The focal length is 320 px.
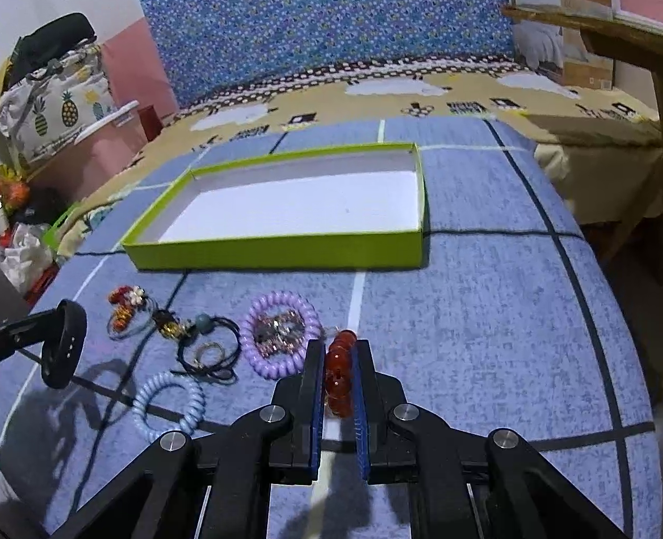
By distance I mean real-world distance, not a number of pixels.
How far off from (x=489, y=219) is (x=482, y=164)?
0.104m

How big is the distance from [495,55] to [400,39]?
0.453 meters

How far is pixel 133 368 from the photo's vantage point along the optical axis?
0.649ft

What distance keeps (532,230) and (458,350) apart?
131 millimetres

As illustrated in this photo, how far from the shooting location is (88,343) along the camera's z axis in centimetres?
22.6

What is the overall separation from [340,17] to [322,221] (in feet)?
4.348

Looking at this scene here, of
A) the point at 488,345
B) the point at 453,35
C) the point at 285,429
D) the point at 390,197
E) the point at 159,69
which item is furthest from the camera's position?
the point at 159,69

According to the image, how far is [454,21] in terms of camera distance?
1.032 m

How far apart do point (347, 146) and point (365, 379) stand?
0.938 ft

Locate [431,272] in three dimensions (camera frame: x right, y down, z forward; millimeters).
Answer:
(69, 2, 215)

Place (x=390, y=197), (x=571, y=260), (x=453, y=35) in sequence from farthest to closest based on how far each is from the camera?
(x=453, y=35), (x=390, y=197), (x=571, y=260)

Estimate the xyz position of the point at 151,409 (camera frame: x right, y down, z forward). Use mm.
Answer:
(-117, 91, 172)

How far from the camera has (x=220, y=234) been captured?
30.4cm

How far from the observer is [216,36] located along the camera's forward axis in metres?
1.152

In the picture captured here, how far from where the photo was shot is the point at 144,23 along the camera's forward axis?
3.454ft

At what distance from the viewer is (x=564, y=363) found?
143 mm

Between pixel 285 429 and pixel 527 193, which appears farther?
pixel 527 193

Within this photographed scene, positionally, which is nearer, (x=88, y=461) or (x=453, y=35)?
(x=88, y=461)

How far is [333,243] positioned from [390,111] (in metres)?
0.632

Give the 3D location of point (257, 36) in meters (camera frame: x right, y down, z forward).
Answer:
(-0.342, -1.058, 1.164)

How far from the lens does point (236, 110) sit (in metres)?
1.034

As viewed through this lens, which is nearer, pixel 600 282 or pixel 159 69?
pixel 600 282

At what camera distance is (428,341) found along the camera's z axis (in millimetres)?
178
